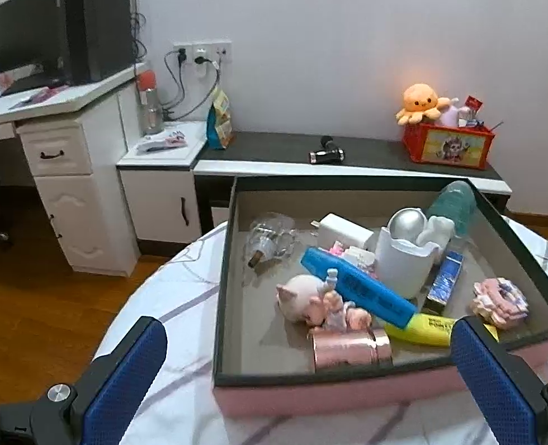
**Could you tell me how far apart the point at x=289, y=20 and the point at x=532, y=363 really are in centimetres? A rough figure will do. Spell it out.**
One hundred thirty-one centimetres

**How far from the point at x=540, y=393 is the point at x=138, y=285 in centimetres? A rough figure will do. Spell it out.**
One hundred thirty-six centimetres

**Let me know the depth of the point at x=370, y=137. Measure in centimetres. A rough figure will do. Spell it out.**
One hundred thirty-nine centimetres

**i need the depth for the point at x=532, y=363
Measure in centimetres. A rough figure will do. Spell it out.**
Twenty-one centimetres

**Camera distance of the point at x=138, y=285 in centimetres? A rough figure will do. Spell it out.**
One hundred twenty-six centimetres

